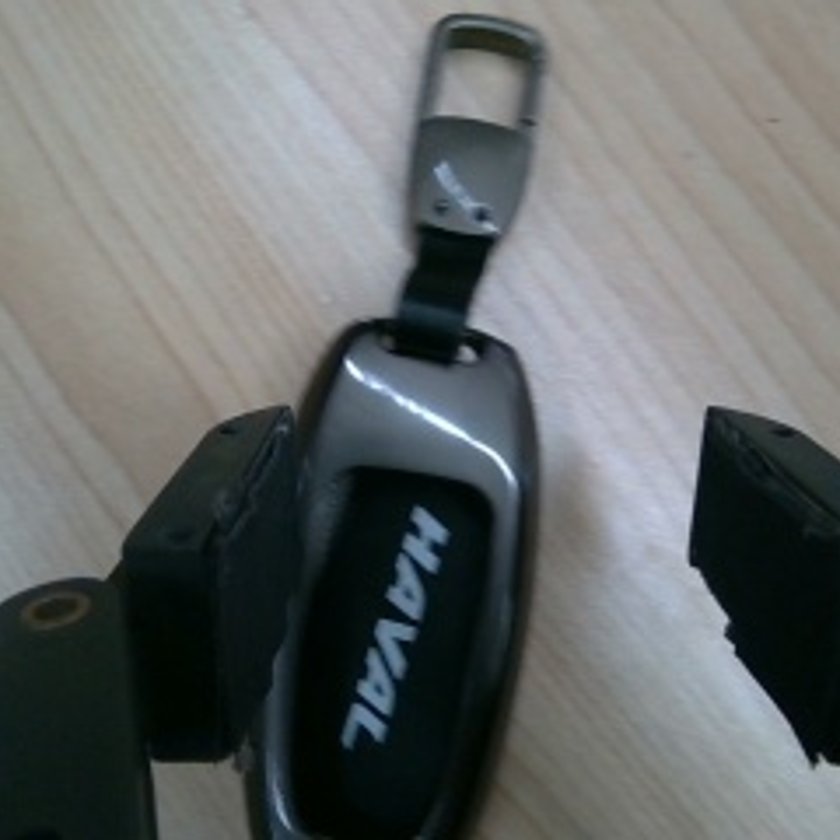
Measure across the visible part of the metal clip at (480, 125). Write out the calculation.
Actual size: about 2.0 cm
Endpoints: (417, 117), (531, 133)
Apparent size = sqrt((531 - 417)^2 + (133 - 117)^2) = 115 px
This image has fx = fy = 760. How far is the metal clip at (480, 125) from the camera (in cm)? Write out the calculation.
Depth = focal length * actual size / apparent size = 760 * 2.0 / 115 = 13.2 cm
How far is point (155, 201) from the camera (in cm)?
13.2
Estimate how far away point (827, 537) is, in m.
0.07
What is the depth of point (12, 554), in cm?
12.4
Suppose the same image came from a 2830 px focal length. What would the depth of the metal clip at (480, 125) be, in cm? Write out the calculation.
Depth = focal length * actual size / apparent size = 2830 * 2.0 / 115 = 49.2 cm
